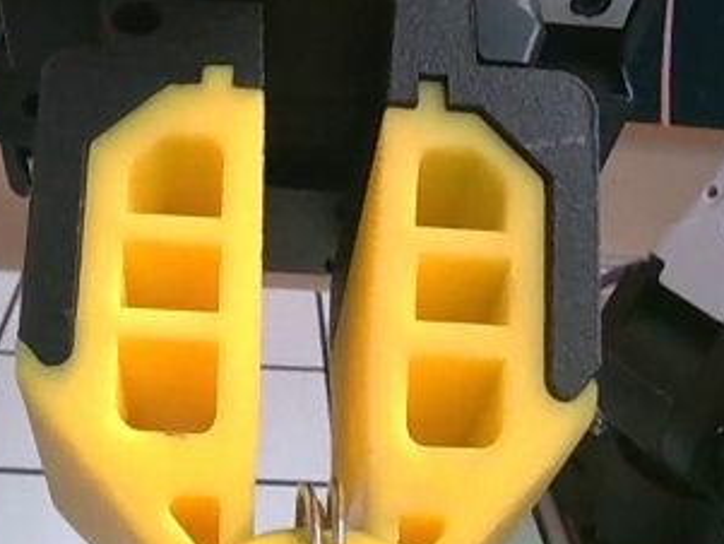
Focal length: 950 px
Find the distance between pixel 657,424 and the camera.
401 mm
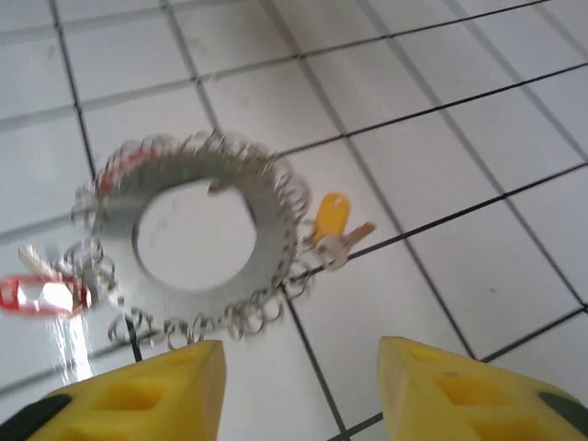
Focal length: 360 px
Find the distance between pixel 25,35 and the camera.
324 mm
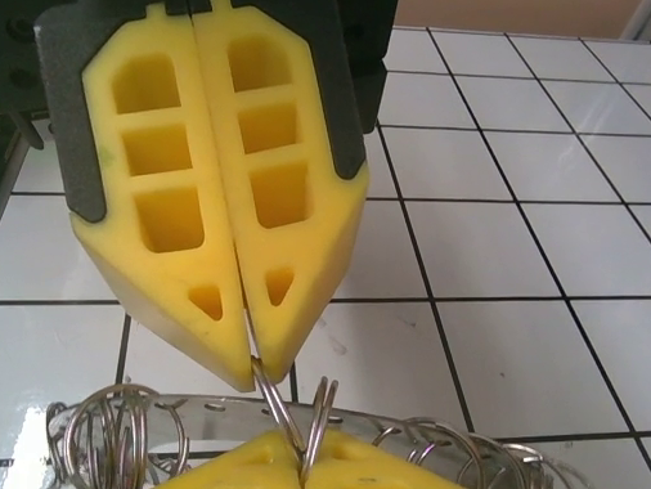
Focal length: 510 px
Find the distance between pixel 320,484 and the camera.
69 mm
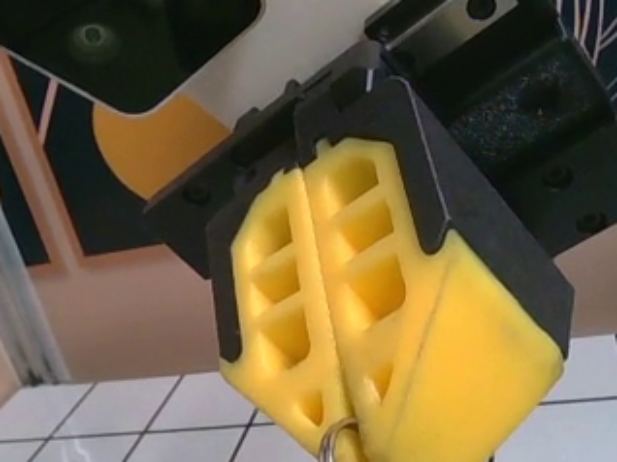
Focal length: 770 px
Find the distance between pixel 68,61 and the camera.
149 mm
